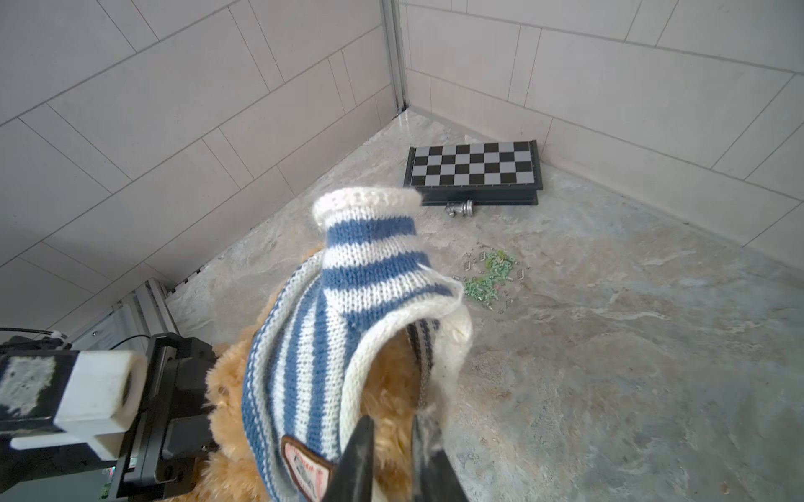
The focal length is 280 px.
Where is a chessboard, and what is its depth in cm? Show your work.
Pixel: (490, 173)
Edges: (404, 179), (540, 172)
Size in pixels = √((540 - 404)² + (179 - 172)²) = 136 px
Real size ≈ 24.8 cm
Depth = focal length × real size / size in pixels = 280 × 24.8 / 136 = 51.1 cm
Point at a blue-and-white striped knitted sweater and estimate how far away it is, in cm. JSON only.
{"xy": [361, 291], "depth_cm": 10.4}
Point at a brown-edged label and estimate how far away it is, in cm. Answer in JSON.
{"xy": [311, 469], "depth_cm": 10.6}
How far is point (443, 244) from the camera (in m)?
0.511
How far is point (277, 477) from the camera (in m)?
0.123
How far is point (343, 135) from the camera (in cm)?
73.2
